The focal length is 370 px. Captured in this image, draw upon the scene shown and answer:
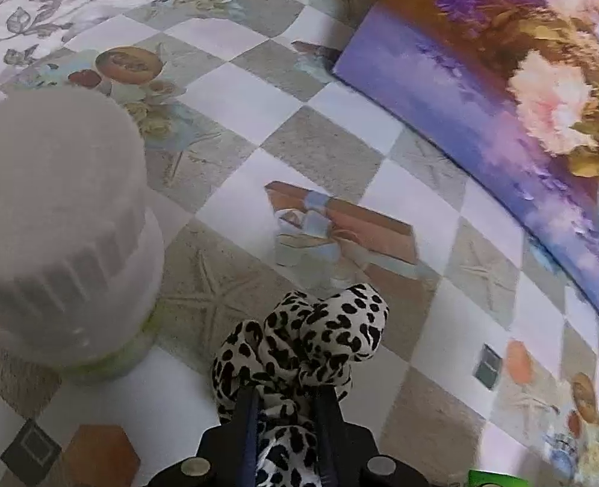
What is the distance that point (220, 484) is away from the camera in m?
0.07

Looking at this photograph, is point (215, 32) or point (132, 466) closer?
point (132, 466)

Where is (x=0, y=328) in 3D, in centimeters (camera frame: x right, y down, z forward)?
(-6.7, 1.6, 6.1)

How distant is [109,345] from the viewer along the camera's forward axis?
0.08 meters

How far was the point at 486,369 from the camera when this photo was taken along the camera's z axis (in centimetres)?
19.7

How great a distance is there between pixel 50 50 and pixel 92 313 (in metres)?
0.26

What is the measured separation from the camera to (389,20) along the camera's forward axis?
24.2 cm

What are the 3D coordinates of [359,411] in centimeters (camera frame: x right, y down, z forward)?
(2.9, 7.8, 15.9)

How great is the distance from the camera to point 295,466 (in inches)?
3.89

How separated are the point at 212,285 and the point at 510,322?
19.9 centimetres

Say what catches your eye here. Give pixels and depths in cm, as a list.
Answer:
- checkered counter (320,153): 23.1 cm
- jar (43,226): 5.2 cm
- leopard-print scrunchie (299,352): 12.2 cm

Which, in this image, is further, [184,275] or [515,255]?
[515,255]

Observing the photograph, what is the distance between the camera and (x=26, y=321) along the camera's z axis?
0.187 ft

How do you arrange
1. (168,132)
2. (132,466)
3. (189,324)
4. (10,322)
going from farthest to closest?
1. (168,132)
2. (189,324)
3. (132,466)
4. (10,322)

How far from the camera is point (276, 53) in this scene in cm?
27.7

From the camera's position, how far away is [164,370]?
5.51 inches

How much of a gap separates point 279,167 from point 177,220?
69 millimetres

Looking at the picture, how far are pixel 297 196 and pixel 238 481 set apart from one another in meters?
0.16
